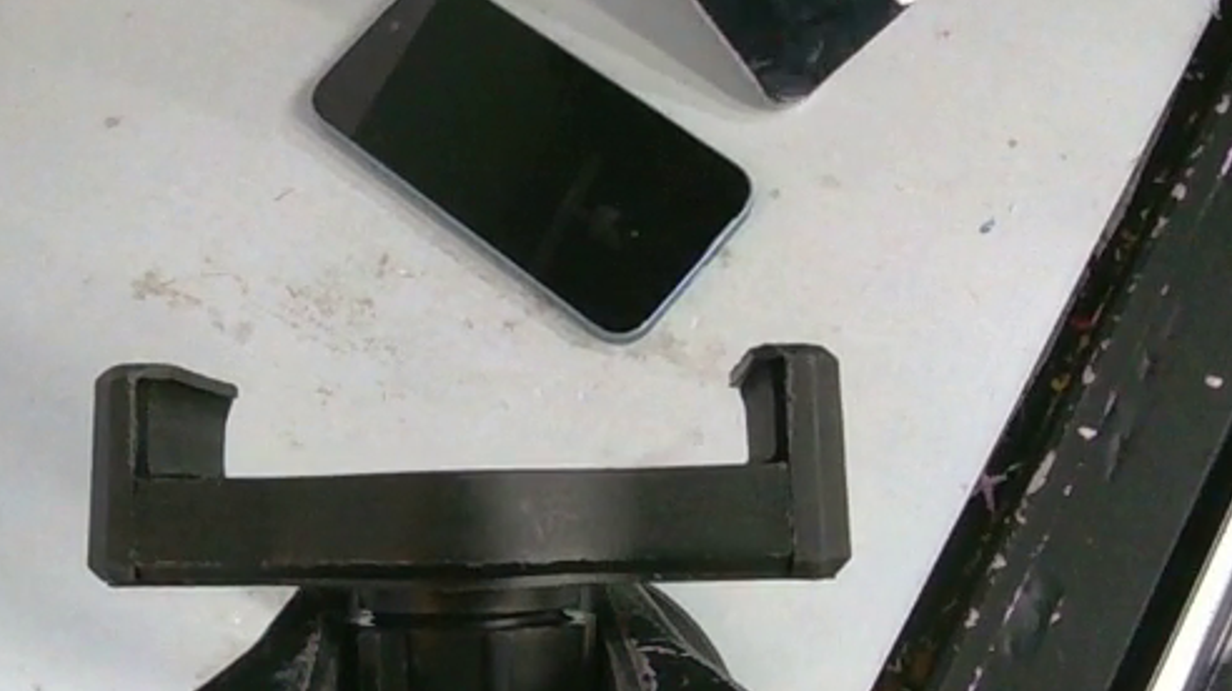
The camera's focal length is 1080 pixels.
Measured from the camera, the phone @ (x=537, y=156) is 14.0 inches away.
The breadth of the phone @ (x=537, y=156) is about 2.8 inches.
